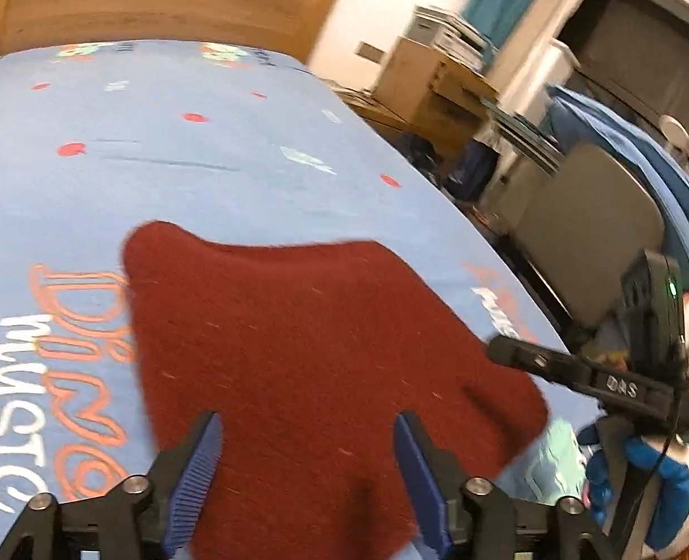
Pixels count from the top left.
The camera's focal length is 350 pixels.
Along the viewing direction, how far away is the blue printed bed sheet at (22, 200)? 26.0 centimeters.
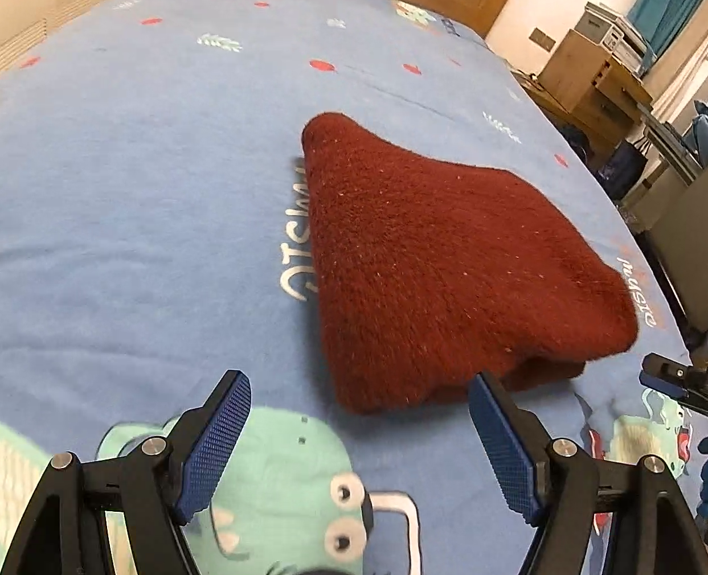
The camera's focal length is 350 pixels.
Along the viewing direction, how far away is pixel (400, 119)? 49.0 centimeters.
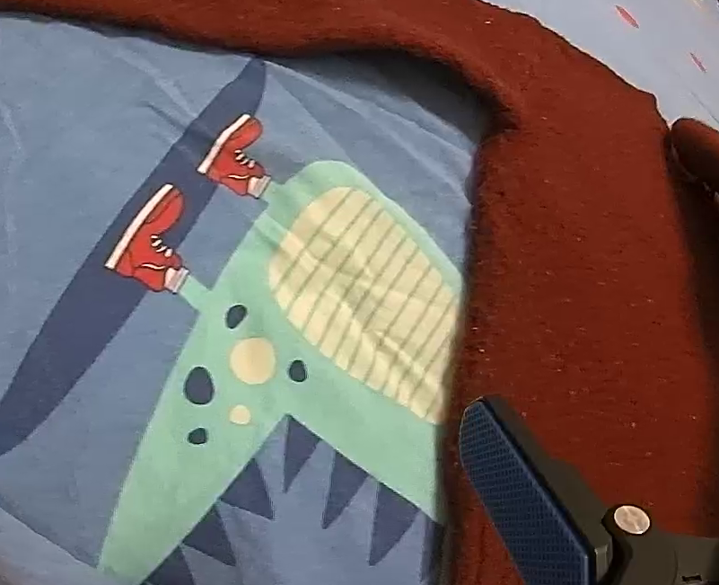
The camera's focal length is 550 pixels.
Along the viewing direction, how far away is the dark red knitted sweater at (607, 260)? 31.4 centimeters.
